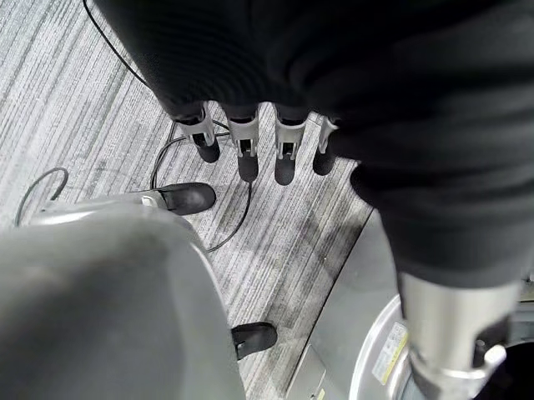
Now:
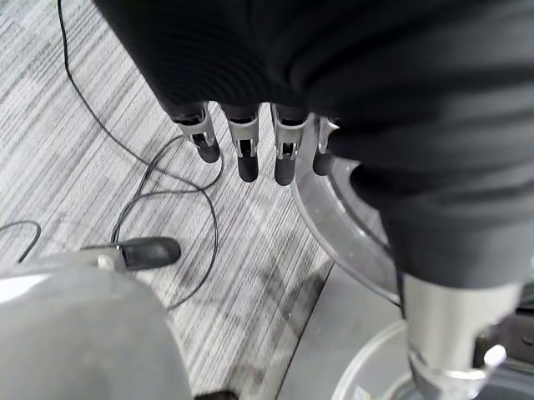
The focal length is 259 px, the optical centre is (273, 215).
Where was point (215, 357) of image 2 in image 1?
[254, 294]
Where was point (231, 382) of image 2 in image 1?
[269, 316]
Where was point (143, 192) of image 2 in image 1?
[174, 138]
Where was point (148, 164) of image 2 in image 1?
hidden
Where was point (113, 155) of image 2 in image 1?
[141, 98]
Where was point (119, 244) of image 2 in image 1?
[159, 190]
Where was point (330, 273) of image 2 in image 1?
[369, 218]
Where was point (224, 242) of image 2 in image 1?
[257, 187]
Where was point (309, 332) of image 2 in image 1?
[345, 275]
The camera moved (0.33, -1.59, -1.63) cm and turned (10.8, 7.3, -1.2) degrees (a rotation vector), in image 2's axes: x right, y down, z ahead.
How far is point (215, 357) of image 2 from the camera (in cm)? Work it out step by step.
Same point in image 1: (254, 294)
Lens distortion: small
Without the rotation = (254, 294) rotated by (-10.8, -7.3, 1.2) degrees = (215, 353)
Parallax in y = 353 - 357 = -4 px, too small to triangulate
Depth: about 53.2 cm
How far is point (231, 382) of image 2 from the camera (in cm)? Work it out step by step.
Same point in image 1: (269, 316)
Lens distortion: small
Without the rotation = (269, 316) rotated by (-10.8, -7.3, 1.2) degrees = (231, 379)
Parallax in y = 379 - 382 = -3 px, too small to triangulate
Depth: about 53.7 cm
